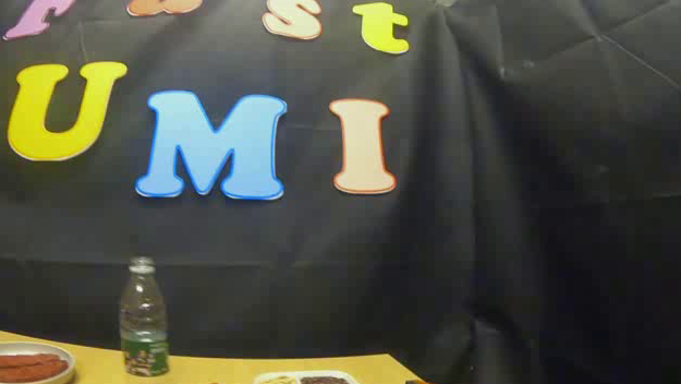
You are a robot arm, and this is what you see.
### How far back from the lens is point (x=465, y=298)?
The camera sees point (x=465, y=298) at a depth of 89.5 cm.

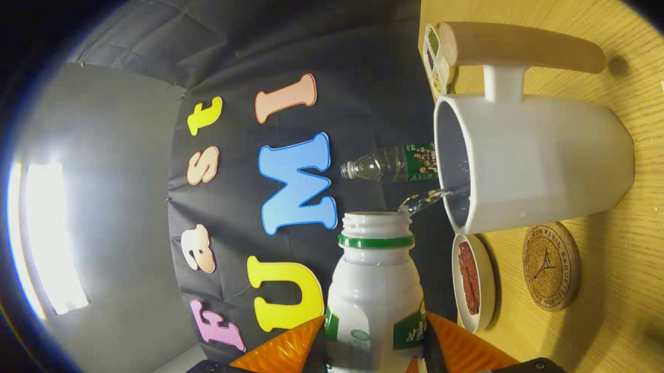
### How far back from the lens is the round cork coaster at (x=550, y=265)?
The camera sees the round cork coaster at (x=550, y=265) at a depth of 10.0 cm.

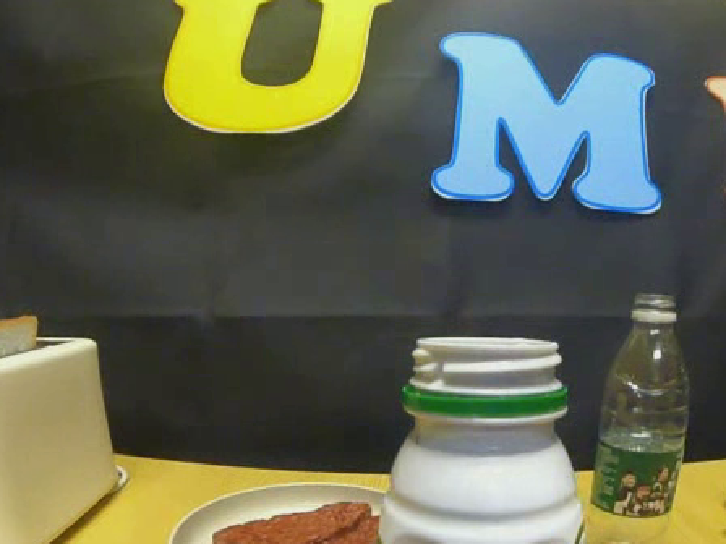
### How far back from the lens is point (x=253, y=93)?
The camera sees point (x=253, y=93) at a depth of 66.5 cm.

